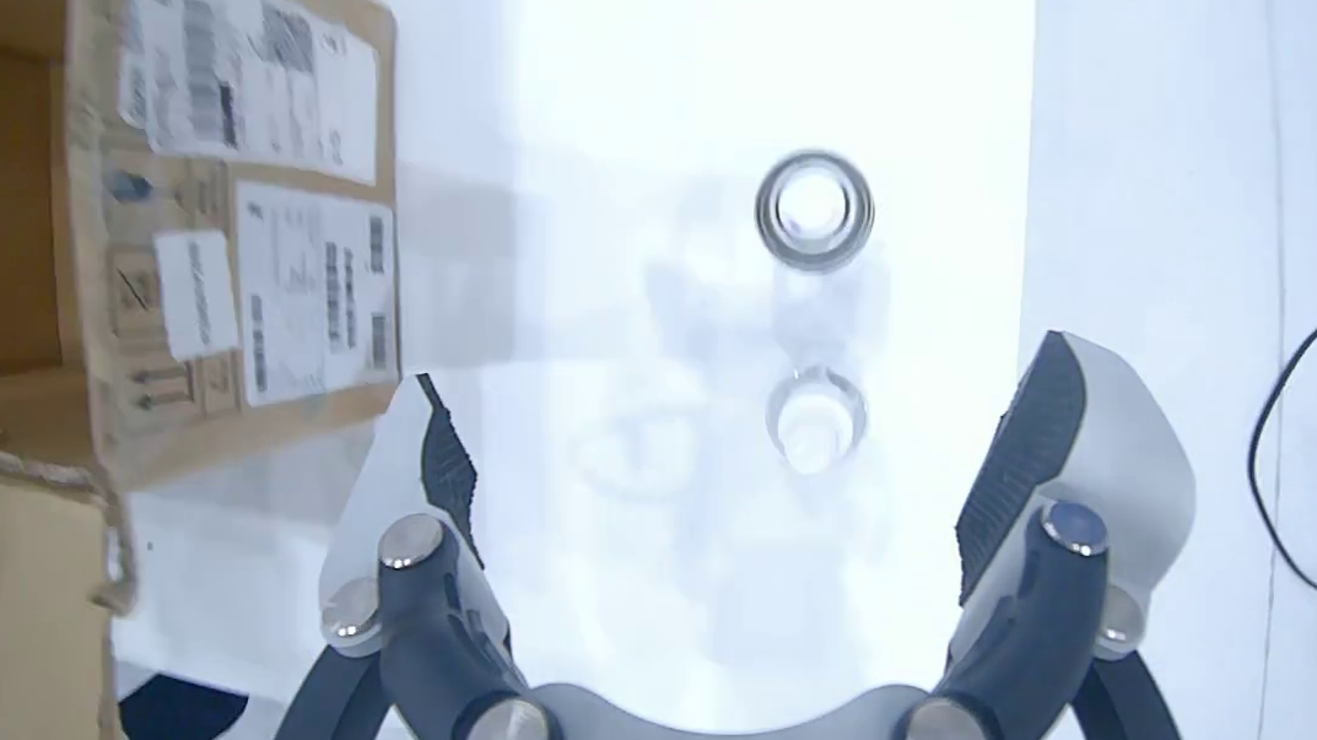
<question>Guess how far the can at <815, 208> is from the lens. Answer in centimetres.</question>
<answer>about 20.6 cm</answer>
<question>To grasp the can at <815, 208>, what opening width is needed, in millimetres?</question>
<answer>about 44 mm</answer>
